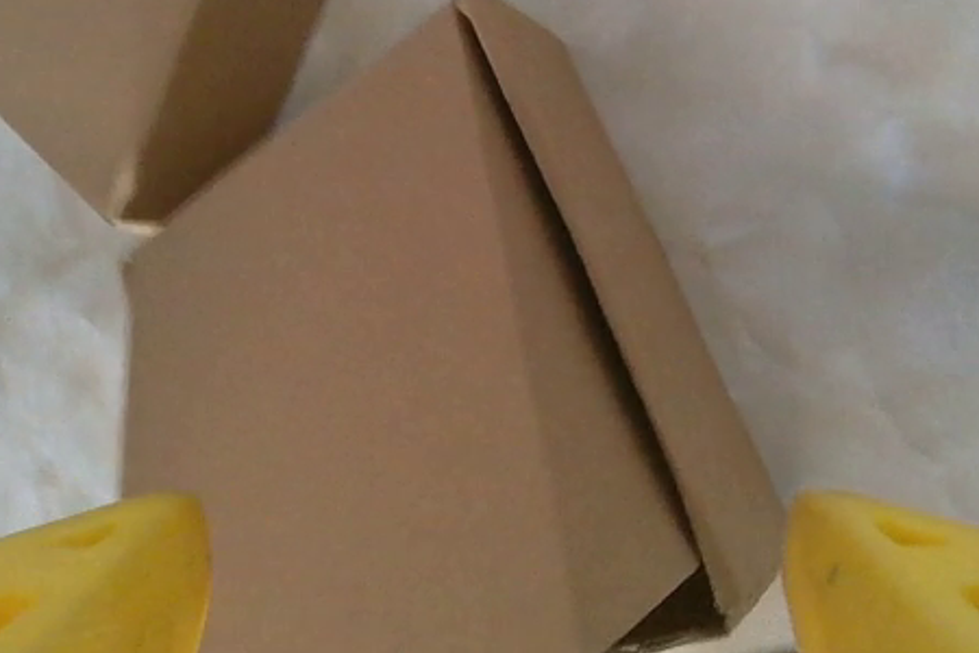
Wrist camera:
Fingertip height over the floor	0.139 m.
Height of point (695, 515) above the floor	0.056 m.
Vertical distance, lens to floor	0.220 m.
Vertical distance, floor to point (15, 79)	0.052 m.
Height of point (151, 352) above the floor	0.062 m.
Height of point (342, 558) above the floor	0.089 m.
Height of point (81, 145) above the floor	0.052 m.
